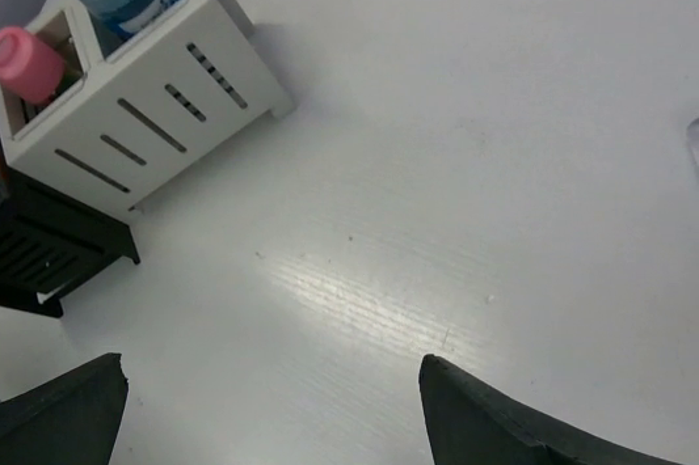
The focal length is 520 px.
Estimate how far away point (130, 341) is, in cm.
45.1
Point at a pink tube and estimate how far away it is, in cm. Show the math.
Position in the image: (21, 62)
Edge pixels: (7, 88), (39, 40)
Size in pixels = sqrt((39 - 7)^2 + (88 - 40)^2) = 58 px
Actual size ≈ 4.0 cm
Depth = focal length * actual size / size in pixels = 520 * 4.0 / 58 = 35.9 cm
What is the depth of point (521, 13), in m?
0.365
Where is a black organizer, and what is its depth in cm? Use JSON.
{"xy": [4, 240], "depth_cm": 38.1}
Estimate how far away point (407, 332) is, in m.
0.352
